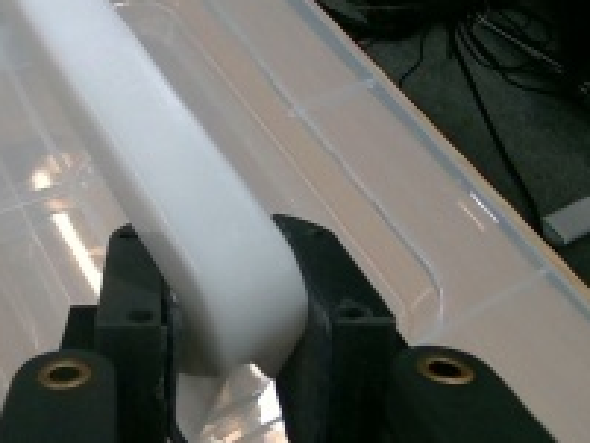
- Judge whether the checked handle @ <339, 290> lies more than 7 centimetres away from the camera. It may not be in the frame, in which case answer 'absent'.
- absent
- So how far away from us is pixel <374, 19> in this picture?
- 164.8 centimetres.
